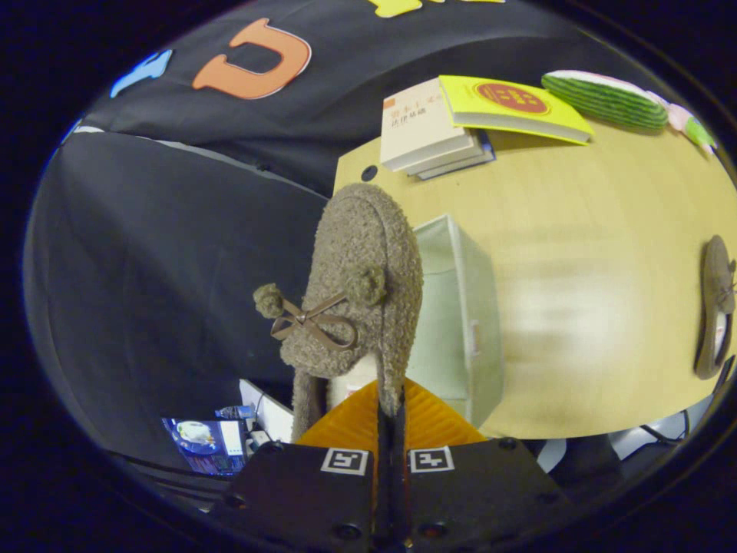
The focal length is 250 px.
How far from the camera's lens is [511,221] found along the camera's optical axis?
14.25 inches

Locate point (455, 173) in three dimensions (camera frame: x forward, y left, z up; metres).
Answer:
(0.455, -0.173, 0.244)

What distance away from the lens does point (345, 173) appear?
2.333 ft

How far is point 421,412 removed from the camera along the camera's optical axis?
0.319ft

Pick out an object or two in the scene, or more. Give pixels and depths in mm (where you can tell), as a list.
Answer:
- tabletop (581,253): 271 mm
- yellow book (512,107)

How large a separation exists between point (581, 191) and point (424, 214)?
0.314m

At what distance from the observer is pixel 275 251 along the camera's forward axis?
3.291ft

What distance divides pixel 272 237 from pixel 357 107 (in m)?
0.662

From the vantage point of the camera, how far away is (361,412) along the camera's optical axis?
3.96 inches

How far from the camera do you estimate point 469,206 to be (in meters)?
0.424

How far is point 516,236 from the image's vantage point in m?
0.352

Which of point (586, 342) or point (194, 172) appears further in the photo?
point (194, 172)

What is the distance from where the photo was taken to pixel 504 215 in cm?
37.3

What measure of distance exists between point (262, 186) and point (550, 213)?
3.297 ft

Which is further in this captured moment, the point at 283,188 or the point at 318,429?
the point at 283,188

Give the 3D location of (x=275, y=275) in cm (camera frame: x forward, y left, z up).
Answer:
(101.4, 39.1, 0.8)

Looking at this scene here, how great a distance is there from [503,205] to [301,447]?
455 mm

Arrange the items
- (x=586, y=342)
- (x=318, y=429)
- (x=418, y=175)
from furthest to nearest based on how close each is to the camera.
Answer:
(x=418, y=175)
(x=586, y=342)
(x=318, y=429)
